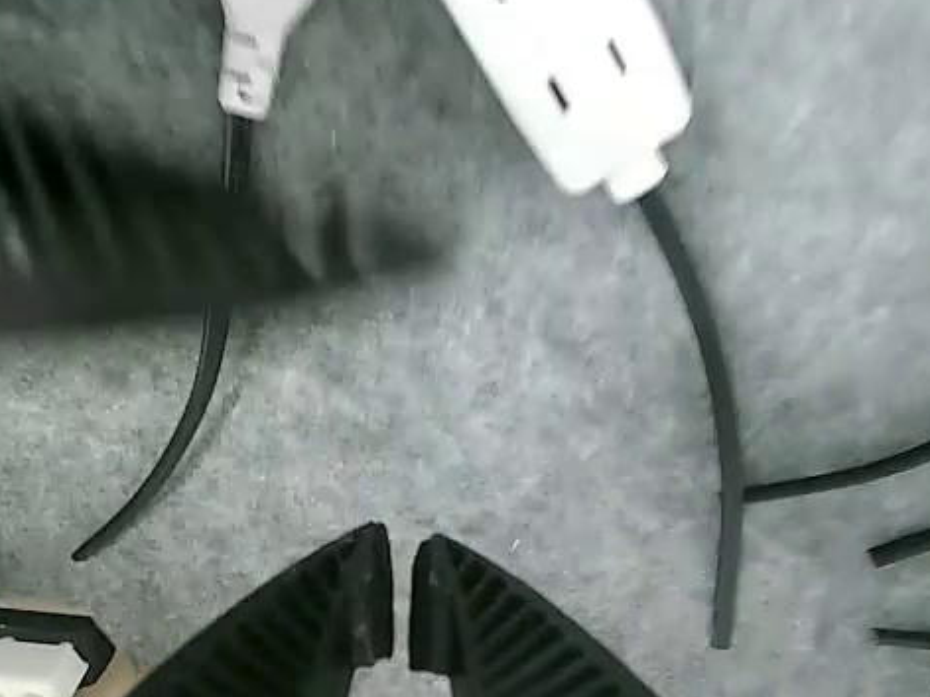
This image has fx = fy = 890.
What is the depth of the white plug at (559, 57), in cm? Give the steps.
Physical span ≈ 3.1 cm
Edges: (496, 94), (651, 4)
Apparent span = √((651 − 496)² + (94 − 4)²) = 179 px
Depth = focal length × physical span / apparent span = 890 × 3.1 / 179 = 15.4 cm
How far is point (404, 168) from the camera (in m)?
0.188
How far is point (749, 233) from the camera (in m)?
0.193
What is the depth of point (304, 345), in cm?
20.5
